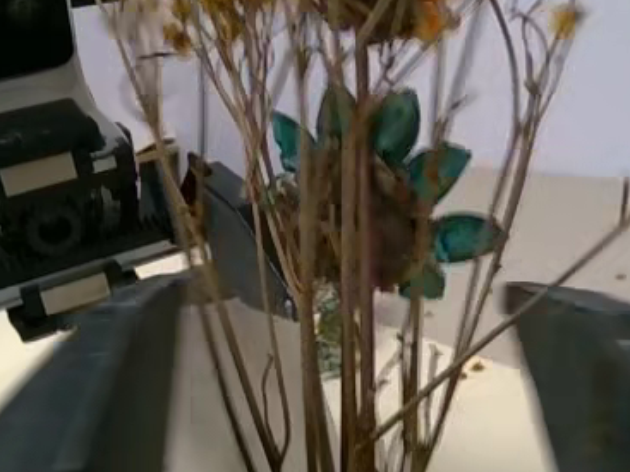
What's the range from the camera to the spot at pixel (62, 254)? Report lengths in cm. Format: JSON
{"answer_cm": 18.4}

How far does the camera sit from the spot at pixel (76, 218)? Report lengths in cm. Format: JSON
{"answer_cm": 18.2}

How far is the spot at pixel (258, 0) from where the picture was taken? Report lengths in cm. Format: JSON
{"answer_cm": 15.5}

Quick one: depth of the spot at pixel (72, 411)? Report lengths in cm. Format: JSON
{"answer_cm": 6.8}

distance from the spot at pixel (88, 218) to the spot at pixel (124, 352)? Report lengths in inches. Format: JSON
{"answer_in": 4.8}

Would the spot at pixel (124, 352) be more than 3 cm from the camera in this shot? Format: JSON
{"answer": true}

